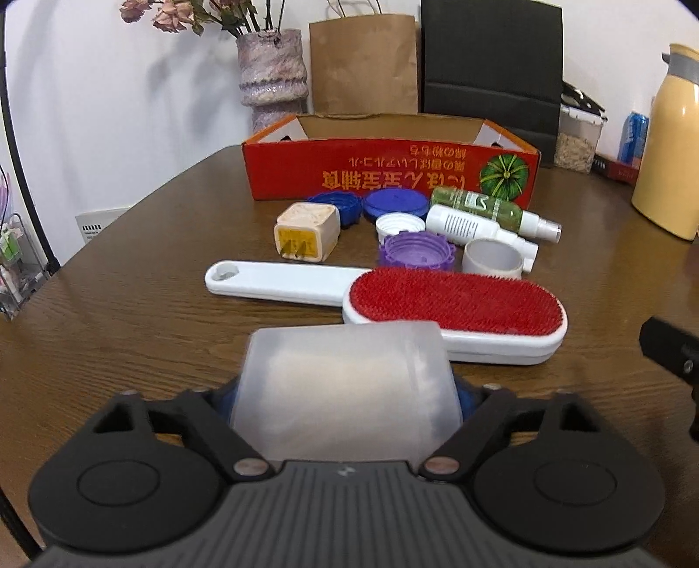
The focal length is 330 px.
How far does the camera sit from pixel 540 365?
0.546ft

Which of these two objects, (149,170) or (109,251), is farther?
(149,170)

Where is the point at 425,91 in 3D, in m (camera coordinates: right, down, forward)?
(0.132, -0.344, 0.471)

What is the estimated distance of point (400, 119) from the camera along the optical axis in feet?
1.597

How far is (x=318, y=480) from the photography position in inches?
2.19

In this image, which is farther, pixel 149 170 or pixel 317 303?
pixel 149 170

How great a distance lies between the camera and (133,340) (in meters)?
0.195

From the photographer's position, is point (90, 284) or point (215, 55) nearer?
point (90, 284)

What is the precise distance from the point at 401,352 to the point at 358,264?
0.447 feet

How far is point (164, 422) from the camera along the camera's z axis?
3.20 inches

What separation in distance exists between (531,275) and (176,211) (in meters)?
0.406

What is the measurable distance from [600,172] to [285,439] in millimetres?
744

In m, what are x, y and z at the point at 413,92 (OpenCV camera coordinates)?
(0.118, -0.362, 0.505)

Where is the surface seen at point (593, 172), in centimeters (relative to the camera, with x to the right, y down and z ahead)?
(51.5, -25.0, 50.5)

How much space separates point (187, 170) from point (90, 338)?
17.07 inches

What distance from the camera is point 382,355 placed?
0.123 metres

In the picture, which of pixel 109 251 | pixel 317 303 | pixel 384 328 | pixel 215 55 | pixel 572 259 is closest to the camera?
pixel 384 328

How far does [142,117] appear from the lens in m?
0.662

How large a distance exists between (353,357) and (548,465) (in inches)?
3.23

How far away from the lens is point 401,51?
46.7 cm

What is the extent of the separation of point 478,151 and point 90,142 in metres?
1.095

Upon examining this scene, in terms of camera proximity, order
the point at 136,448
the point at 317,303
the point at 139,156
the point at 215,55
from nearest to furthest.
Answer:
the point at 136,448 < the point at 317,303 < the point at 215,55 < the point at 139,156

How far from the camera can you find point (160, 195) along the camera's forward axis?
0.430 metres
